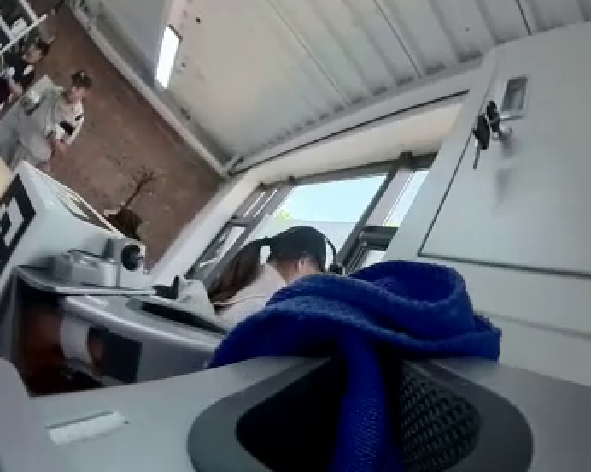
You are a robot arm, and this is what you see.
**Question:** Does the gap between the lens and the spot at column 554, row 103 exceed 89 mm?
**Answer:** Yes.

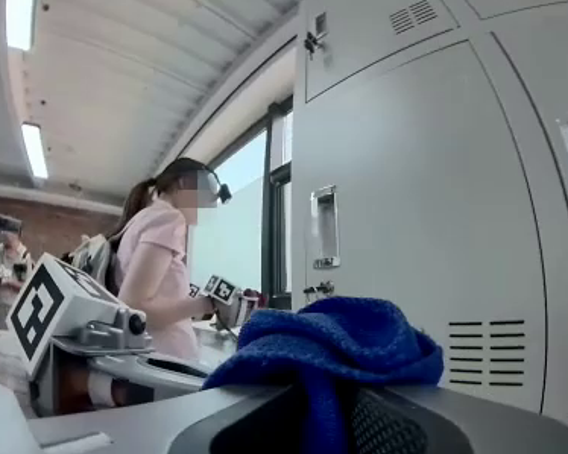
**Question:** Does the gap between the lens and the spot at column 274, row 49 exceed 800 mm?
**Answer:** Yes.

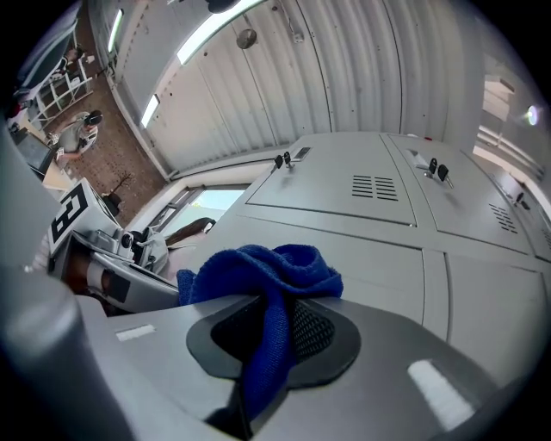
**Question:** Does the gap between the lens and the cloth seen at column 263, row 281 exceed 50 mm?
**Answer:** Yes.

